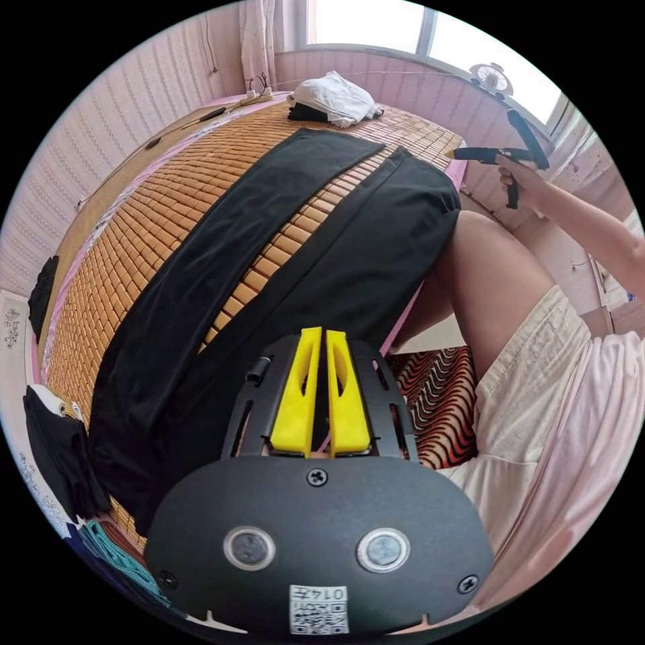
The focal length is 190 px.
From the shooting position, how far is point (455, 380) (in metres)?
0.206

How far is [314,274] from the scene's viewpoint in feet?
0.685

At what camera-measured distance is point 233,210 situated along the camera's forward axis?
0.240 metres

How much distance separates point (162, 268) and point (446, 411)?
44.5cm

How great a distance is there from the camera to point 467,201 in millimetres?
941

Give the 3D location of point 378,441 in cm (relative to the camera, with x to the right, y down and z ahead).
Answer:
(2.0, 4.1, 6.0)

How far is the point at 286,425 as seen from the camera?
0.216ft

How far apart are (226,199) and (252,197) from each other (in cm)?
4.9

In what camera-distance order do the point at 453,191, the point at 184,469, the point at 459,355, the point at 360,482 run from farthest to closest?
the point at 453,191 → the point at 459,355 → the point at 184,469 → the point at 360,482

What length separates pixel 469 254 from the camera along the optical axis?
225 millimetres

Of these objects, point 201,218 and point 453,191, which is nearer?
point 201,218

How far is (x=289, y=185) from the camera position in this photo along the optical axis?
0.253m

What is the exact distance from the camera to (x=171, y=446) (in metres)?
0.155

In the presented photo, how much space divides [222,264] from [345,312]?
16.7 cm

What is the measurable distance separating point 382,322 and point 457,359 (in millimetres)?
132

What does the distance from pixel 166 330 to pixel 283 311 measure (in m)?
0.157

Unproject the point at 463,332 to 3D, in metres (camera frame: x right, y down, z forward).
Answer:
(0.212, 0.005, 0.241)

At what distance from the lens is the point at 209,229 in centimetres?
23.0

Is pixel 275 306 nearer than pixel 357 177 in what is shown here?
Yes

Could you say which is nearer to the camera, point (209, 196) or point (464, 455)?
point (464, 455)

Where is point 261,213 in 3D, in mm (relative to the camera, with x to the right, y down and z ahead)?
(-92, -168, 237)

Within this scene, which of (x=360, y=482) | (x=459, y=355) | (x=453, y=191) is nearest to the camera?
(x=360, y=482)

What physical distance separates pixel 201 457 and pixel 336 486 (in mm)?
207
